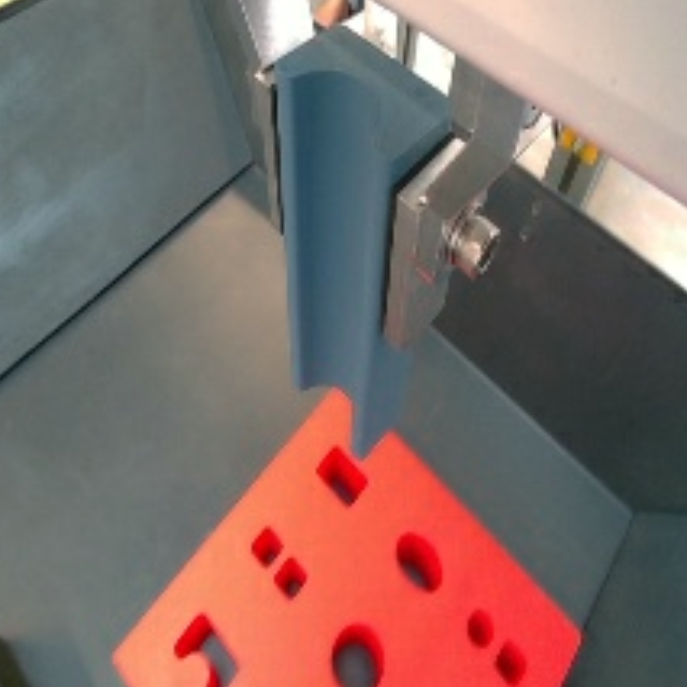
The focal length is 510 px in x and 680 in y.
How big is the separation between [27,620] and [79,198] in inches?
11.72

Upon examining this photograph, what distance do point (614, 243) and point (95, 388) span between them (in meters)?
0.451

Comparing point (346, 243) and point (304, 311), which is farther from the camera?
point (304, 311)

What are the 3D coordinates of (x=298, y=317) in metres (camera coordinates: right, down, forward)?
(-0.015, -0.006, 0.165)

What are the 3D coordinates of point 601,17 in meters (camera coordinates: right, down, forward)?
(0.031, -0.030, 0.062)

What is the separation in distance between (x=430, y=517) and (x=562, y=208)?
20.2cm

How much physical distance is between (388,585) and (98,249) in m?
0.380

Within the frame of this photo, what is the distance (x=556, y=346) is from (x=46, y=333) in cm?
47.6

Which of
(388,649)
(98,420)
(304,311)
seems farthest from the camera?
(98,420)

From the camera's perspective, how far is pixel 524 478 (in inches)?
17.82

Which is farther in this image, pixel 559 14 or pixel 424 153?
pixel 424 153

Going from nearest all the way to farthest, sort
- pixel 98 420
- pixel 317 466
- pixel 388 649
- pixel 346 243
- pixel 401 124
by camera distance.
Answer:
pixel 401 124 → pixel 346 243 → pixel 388 649 → pixel 317 466 → pixel 98 420

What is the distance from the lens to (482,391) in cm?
48.9

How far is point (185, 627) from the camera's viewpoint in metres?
0.339

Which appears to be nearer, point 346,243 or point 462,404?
point 346,243

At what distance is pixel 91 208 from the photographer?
1.657ft

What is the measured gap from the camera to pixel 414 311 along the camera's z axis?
0.428 ft

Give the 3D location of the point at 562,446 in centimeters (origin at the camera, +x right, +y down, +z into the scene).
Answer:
(20.2, 7.2, 46.8)

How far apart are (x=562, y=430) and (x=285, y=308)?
0.281m

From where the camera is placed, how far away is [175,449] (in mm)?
446

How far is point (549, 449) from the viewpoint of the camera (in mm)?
466

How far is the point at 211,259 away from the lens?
542mm

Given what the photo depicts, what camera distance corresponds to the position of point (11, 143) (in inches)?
18.40
